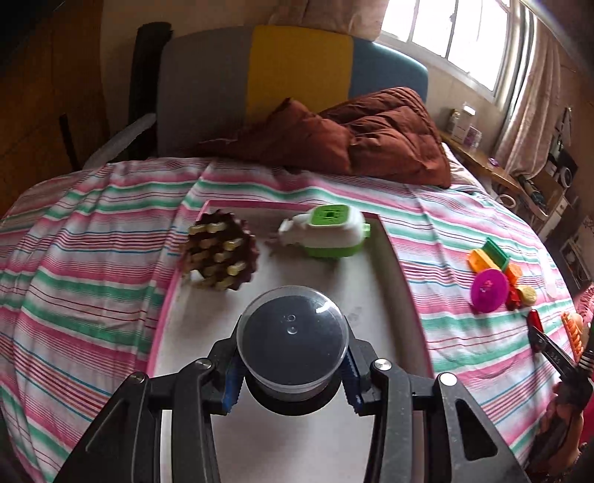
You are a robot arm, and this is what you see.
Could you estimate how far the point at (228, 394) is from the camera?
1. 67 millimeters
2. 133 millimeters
1
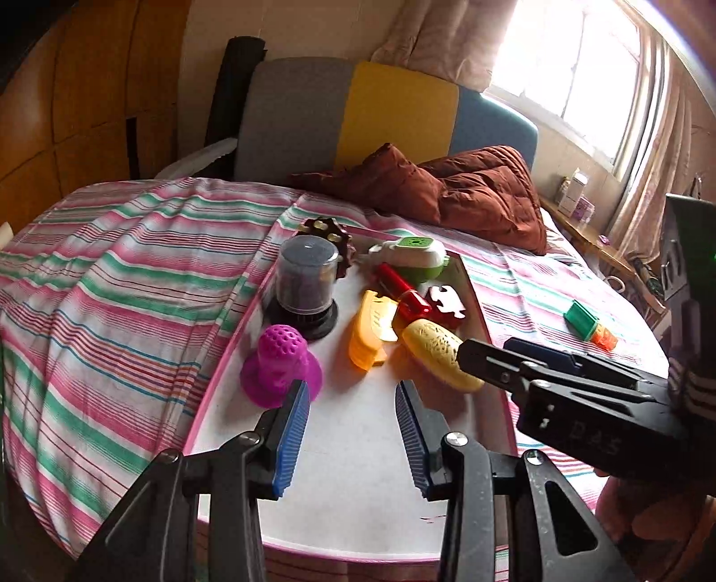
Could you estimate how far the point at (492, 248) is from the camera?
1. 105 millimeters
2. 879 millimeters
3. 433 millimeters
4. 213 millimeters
3
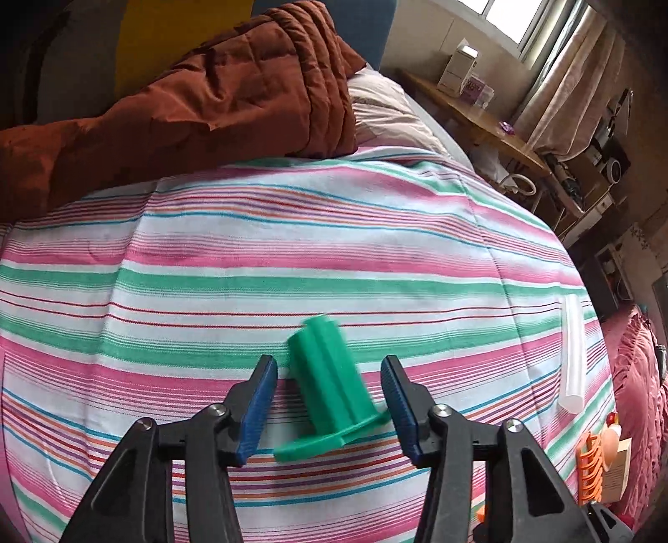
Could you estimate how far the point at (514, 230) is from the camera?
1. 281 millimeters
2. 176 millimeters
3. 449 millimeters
1
